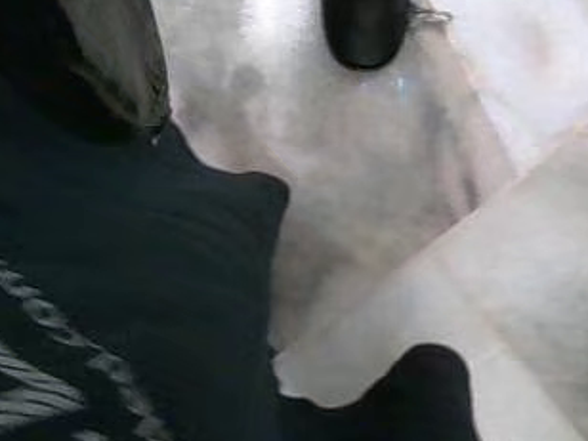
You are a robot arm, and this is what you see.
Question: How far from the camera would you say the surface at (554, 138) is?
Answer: 23.8 inches

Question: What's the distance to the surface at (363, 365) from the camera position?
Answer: 24.4 inches

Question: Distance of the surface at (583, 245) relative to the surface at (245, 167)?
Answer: 11.2 inches

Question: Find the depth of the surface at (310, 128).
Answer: 24.0 inches

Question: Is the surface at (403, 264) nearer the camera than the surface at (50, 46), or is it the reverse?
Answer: the surface at (50, 46)

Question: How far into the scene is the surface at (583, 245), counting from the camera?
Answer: 24.0 inches

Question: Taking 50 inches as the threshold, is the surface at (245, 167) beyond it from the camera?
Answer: no

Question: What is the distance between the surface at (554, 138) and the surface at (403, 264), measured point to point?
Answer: 6.4 inches

